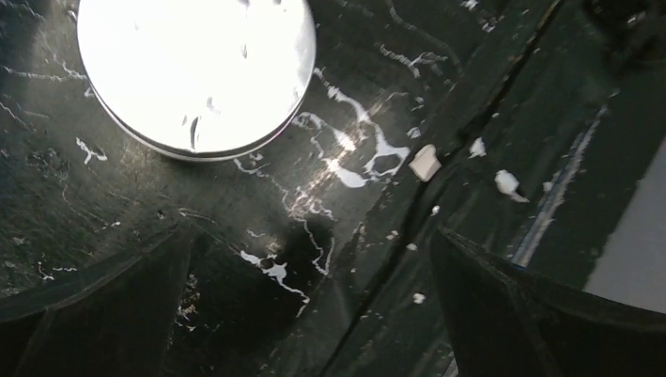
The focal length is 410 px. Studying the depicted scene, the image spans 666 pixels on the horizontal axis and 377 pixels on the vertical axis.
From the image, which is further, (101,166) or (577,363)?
(101,166)

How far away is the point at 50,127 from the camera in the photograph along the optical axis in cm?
18.1

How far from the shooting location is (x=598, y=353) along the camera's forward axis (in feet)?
0.208

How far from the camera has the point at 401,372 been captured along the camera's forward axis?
23.4 centimetres

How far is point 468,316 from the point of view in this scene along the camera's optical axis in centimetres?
11.5

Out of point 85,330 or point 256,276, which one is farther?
point 256,276

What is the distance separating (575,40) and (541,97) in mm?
48

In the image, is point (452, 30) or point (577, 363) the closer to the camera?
point (577, 363)

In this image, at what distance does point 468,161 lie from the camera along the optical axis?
0.826 feet

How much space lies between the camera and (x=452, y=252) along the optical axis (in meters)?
0.129

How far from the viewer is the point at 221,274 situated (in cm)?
20.4

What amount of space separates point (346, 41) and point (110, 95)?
135 millimetres

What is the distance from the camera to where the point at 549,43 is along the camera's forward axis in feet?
0.883

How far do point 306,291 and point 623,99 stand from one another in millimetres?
250

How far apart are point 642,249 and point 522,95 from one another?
0.451ft

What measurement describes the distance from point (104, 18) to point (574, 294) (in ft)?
0.507

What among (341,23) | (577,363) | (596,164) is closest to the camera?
(577,363)

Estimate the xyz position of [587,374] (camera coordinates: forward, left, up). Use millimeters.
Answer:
(66, -41, -30)

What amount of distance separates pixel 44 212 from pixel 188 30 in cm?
11.5

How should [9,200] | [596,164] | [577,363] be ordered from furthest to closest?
[596,164] → [9,200] → [577,363]

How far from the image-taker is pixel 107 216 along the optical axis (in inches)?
7.40

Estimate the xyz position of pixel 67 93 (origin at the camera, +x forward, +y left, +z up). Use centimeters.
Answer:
(18.4, 12.5, 4.5)

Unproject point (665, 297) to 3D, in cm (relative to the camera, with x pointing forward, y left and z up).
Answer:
(28.9, -23.0, -7.6)
